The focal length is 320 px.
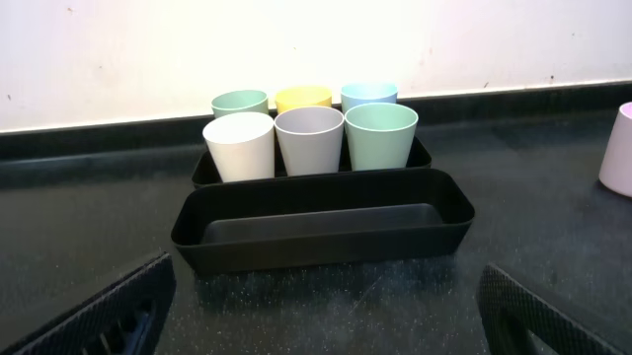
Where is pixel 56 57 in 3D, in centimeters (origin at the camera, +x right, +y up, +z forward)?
(-38.7, 18.5, 48.4)

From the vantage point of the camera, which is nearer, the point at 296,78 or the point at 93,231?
the point at 93,231

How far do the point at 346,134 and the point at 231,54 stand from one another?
9.27 inches

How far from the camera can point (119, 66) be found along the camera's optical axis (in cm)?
49.5

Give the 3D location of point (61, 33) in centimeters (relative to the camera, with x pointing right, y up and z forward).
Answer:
(-36.6, 21.4, 46.6)

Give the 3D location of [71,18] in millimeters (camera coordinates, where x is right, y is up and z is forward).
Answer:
(-344, 231, 456)

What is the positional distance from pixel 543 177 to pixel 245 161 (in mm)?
379

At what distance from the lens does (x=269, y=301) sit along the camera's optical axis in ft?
0.897

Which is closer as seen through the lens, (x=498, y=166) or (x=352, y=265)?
(x=352, y=265)

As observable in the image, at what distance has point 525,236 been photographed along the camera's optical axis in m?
0.318

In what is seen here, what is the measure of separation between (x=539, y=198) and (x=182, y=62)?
0.527m

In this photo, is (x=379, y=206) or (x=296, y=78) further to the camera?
(x=296, y=78)

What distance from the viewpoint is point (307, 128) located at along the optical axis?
0.415 metres

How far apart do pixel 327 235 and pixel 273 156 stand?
144 mm

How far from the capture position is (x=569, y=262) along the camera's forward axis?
286mm

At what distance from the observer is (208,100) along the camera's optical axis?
0.532 m

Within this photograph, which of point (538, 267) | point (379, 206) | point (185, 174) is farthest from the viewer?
point (185, 174)

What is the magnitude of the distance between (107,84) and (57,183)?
0.171 m

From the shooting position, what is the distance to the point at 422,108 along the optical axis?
1.766 feet

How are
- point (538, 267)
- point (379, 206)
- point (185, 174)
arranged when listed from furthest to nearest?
1. point (185, 174)
2. point (379, 206)
3. point (538, 267)

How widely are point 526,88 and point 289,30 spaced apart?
1.402 feet

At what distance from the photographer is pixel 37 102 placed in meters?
0.518

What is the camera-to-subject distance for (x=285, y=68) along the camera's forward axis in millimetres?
519
